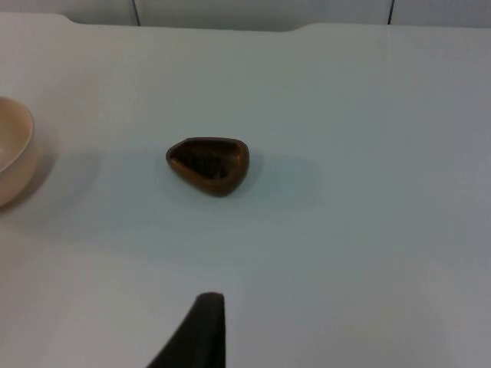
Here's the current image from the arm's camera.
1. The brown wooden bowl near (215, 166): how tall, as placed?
2.8 cm
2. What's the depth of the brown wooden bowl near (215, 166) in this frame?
52.4 cm
